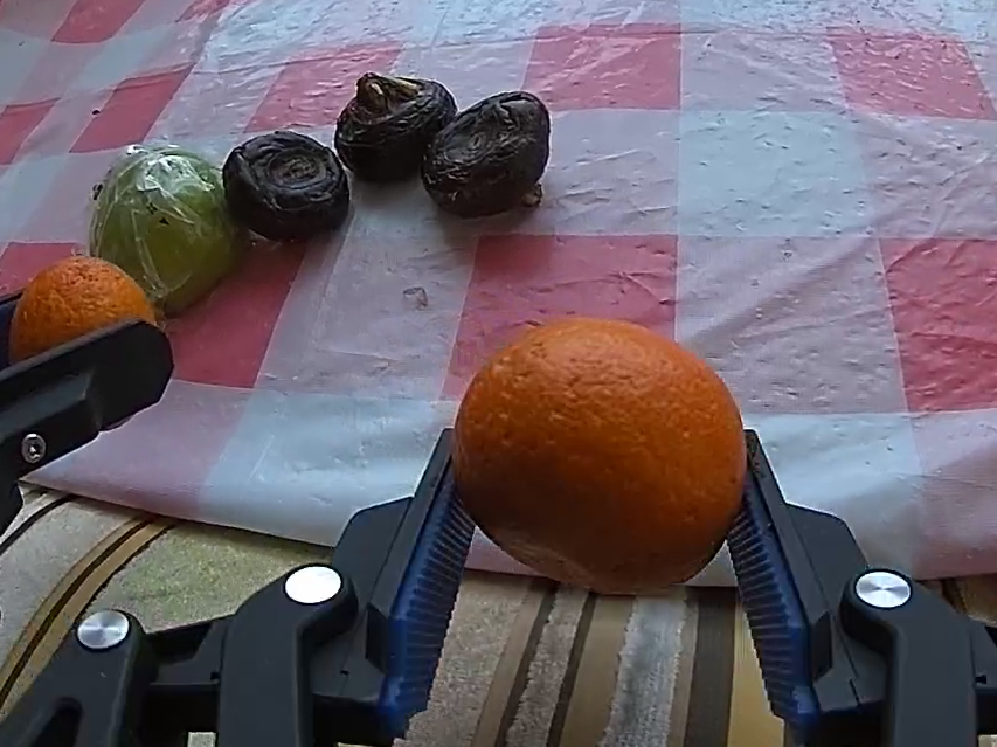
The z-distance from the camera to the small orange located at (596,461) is four inches.
